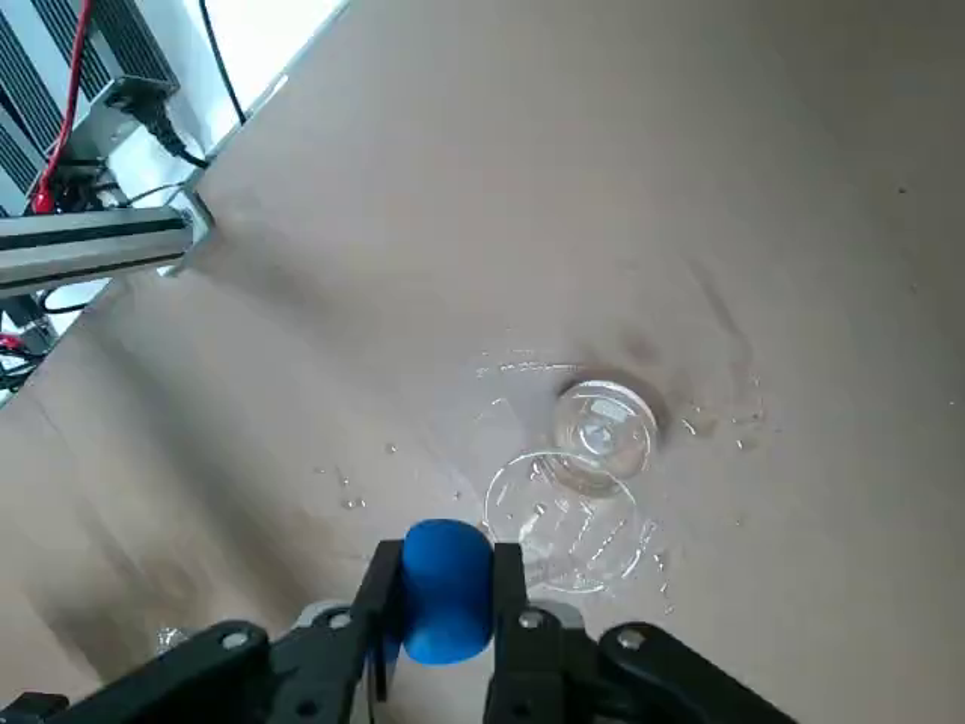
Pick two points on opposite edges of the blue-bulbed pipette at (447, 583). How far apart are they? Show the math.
Actual span ≈ 3.2 cm
Endpoints: (447, 519), (447, 664)
Span in pixels = 664 − 519 = 145 px
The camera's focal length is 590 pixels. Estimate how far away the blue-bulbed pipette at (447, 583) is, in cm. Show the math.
Distance = focal length × actual span / span in pixels = 590 × 3.2 / 145 = 13.0 cm
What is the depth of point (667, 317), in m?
0.39
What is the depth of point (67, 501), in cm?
70.8
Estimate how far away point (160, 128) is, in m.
0.46
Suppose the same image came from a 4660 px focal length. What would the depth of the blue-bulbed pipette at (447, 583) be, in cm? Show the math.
Distance = focal length × actual span / span in pixels = 4660 × 3.2 / 145 = 102.8 cm
